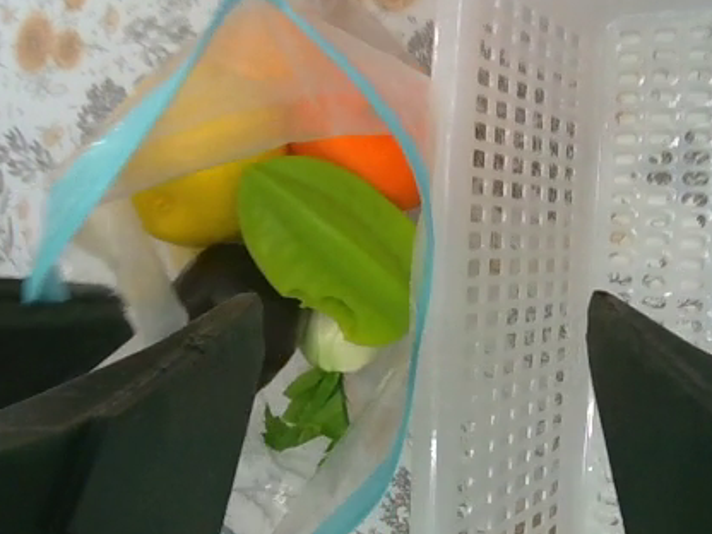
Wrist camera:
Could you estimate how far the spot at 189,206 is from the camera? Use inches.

Depth: 11.4 in.

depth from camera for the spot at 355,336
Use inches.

The spot at 355,336 sits about 11.5 in away.

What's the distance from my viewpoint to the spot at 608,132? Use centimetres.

Roughly 30.3 cm.

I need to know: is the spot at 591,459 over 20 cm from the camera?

Yep

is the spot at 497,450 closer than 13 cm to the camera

Nope

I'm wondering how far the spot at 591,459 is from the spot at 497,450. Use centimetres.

approx 7.3 cm

